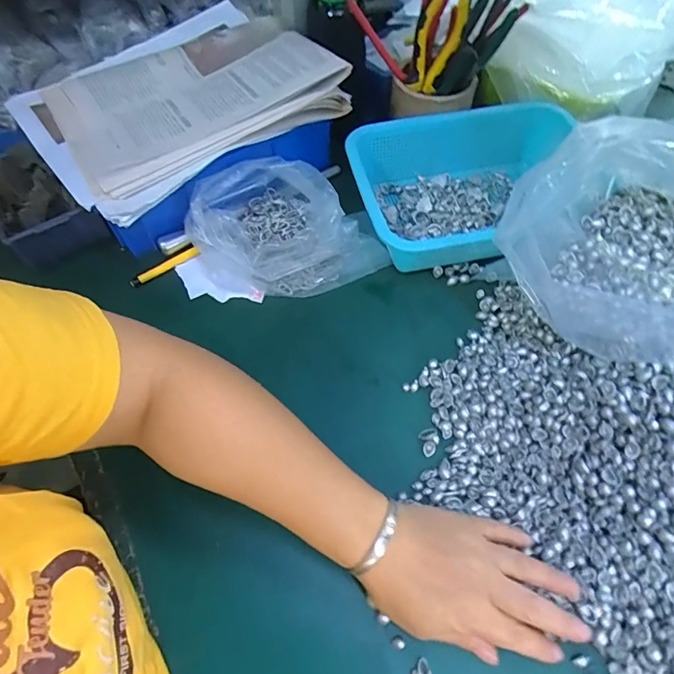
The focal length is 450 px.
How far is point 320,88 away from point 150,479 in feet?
1.333

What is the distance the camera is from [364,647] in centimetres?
31.5

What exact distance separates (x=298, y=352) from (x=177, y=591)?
224mm

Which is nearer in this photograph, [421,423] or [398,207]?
[421,423]

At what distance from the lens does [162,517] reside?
35.0 centimetres

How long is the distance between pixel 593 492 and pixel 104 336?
0.367m

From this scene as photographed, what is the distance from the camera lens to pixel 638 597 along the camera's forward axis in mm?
316

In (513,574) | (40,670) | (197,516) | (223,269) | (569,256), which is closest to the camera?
(40,670)

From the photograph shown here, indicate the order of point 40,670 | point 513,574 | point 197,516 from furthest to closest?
point 197,516 → point 513,574 → point 40,670

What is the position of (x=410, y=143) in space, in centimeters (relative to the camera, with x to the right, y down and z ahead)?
(8.9, -23.3, 54.0)

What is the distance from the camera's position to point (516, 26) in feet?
1.597

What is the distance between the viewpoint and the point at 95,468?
0.384m

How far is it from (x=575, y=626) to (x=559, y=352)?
8.18 inches

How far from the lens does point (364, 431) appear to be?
401 millimetres

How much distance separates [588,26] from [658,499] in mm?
528

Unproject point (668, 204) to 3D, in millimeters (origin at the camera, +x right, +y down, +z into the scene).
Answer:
(298, -120, 405)

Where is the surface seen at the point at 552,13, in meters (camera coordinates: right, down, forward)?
(0.244, -0.365, 0.508)

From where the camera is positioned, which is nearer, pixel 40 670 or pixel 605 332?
pixel 40 670

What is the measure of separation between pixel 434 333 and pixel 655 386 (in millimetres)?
187

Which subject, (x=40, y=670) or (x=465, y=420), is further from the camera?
(x=465, y=420)

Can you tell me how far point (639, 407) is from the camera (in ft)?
1.132

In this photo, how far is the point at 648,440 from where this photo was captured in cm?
34.0

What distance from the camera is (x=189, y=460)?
29.0 cm
